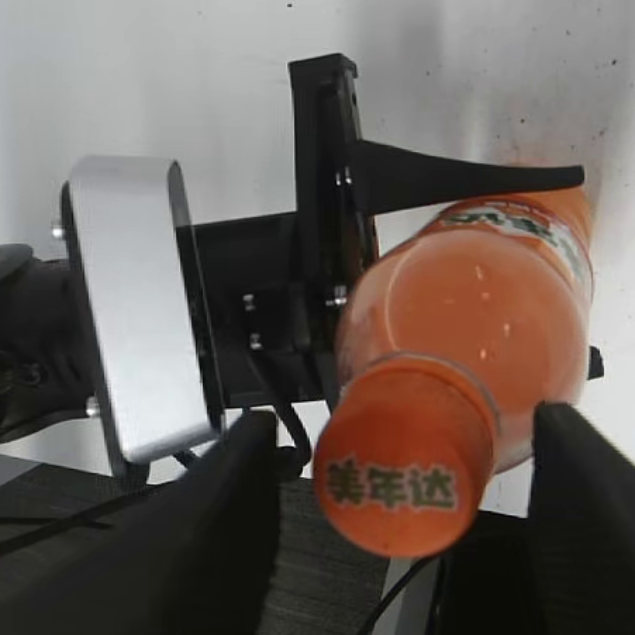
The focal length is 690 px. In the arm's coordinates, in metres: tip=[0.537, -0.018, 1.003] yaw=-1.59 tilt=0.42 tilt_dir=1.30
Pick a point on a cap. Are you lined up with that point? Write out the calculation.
Cap: pixel (403, 486)
Where the gripper would land: (406, 457)
Error right in the picture ~ 0.004 m
Error up in the picture ~ 0.002 m
Picture right, in the arm's axes = (cos(yaw), sin(yaw)) = (cos(-1.59), sin(-1.59)) = (-0.019, -1.000)
Picture up, in the arm's axes = (-sin(yaw), cos(yaw)) = (1.000, -0.019)
Move = error right * picture right + error up * picture up = 0.004 * (-0.019, -1.000) + 0.002 * (1.000, -0.019) = (0.002, -0.004) m
Target = tip + move = (0.537, -0.018) + (0.002, -0.004) = (0.539, -0.022) m
Distance to move = sqrt(0.002**2 + (-0.004)**2) = 0.004 m
Lined up (within 0.02 m)? 0.004 < 0.02, so yes
